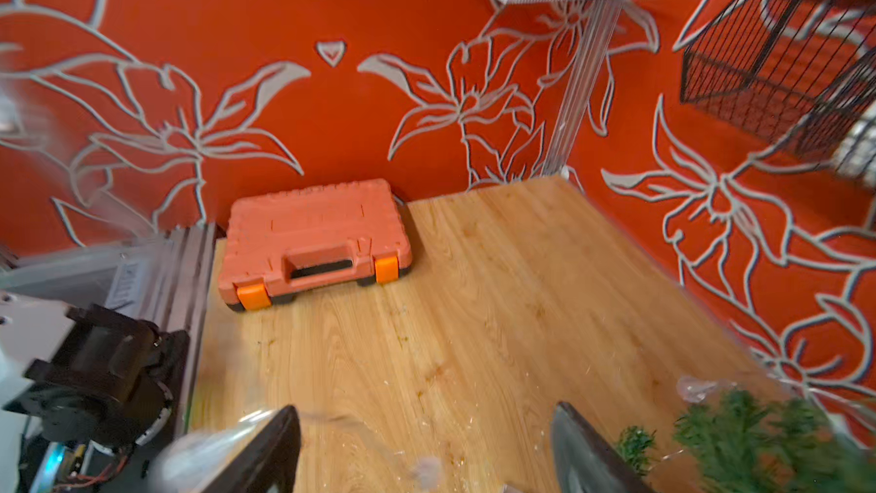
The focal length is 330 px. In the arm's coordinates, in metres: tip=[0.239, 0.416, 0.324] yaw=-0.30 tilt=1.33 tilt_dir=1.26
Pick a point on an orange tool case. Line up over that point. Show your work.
Orange tool case: pixel (318, 242)
Where the gripper would land: below the image
Error right in the image: about -0.155 m
Error up in the image: about 0.328 m
Image right, in the arm's axes = (cos(yaw), sin(yaw)) = (cos(-0.30), sin(-0.30)) = (0.955, -0.296)
Image up, in the arm's axes = (-sin(yaw), cos(yaw)) = (0.296, 0.955)
Move = error right * image right + error up * image up = -0.155 * (0.955, -0.296) + 0.328 * (0.296, 0.955) = (-0.051, 0.359) m
New position = tip + move = (0.239, 0.416) + (-0.051, 0.359) = (0.188, 0.775) m
Distance to move = sqrt((-0.051)^2 + 0.359^2) = 0.363 m
Lined up already (within 0.02 m)? 0.363 >= 0.02, so no
